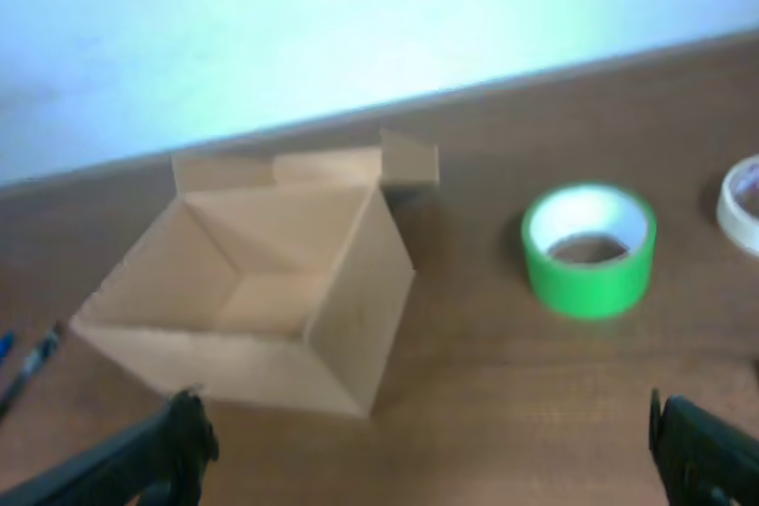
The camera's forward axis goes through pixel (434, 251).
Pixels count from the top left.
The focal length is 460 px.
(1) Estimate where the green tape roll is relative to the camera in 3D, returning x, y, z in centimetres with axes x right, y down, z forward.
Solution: (10.3, 2.6, 30.2)
